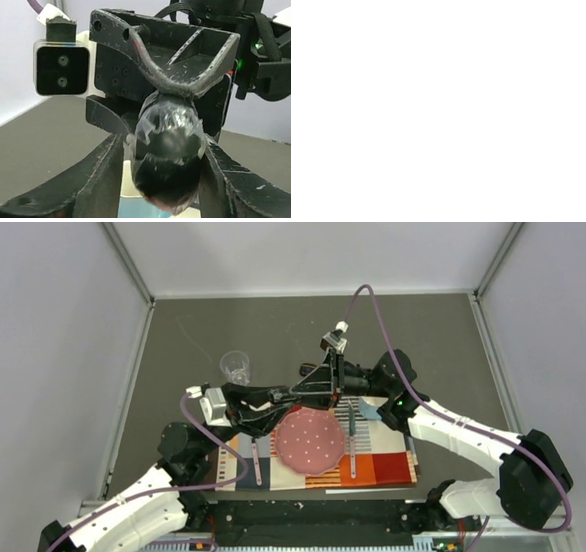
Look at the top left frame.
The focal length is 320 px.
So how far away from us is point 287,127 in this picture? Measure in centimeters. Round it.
about 81 centimeters
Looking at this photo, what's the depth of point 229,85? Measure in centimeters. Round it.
about 21 centimeters
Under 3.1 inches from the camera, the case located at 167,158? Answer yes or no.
no
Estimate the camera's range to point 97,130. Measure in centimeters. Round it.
about 81 centimeters
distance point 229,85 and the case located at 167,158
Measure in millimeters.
about 111 millimeters
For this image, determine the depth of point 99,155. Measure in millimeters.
about 114 millimeters
